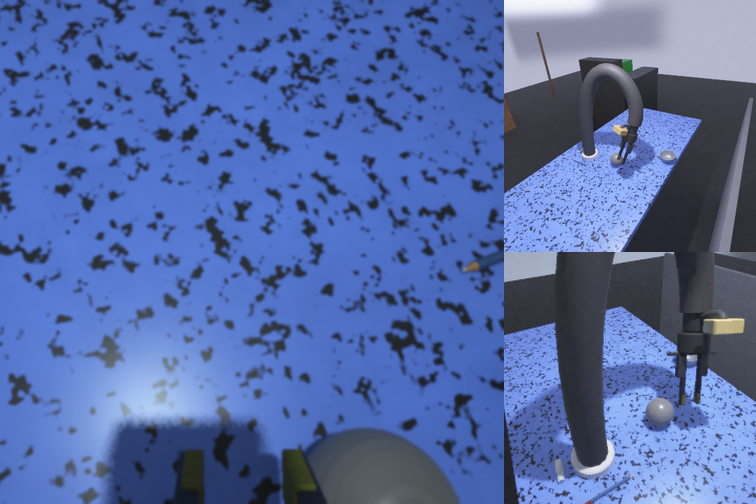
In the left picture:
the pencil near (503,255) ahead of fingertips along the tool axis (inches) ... 4.6
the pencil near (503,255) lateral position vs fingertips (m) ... 0.169 to the right
